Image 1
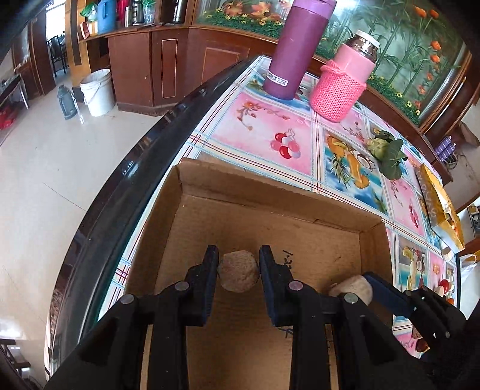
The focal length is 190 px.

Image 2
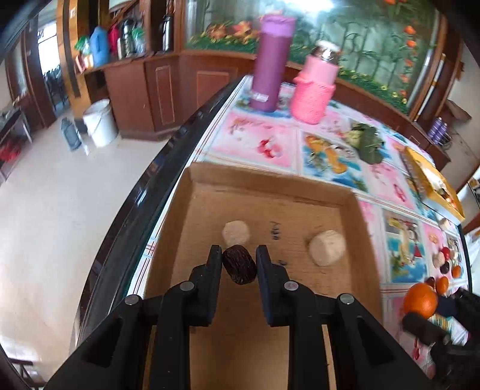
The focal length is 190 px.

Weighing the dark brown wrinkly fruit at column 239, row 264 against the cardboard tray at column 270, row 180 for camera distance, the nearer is the dark brown wrinkly fruit.
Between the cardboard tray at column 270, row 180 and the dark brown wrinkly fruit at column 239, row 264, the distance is 0.113 m.
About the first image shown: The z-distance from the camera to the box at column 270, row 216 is 0.160 m.
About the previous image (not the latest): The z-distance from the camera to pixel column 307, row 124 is 0.259 m.
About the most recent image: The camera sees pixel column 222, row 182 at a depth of 0.211 m.
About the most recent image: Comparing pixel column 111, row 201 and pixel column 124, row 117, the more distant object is pixel column 124, row 117.
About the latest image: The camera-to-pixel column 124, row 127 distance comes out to 1.282 m.
